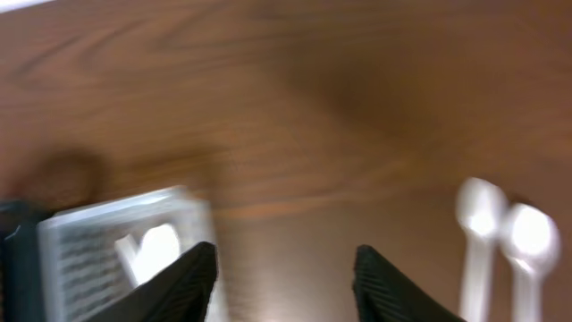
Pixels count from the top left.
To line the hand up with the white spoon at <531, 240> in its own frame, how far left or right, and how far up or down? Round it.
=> 0.26 m right, 0.13 m down
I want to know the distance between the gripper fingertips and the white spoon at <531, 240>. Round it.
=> 0.33 m
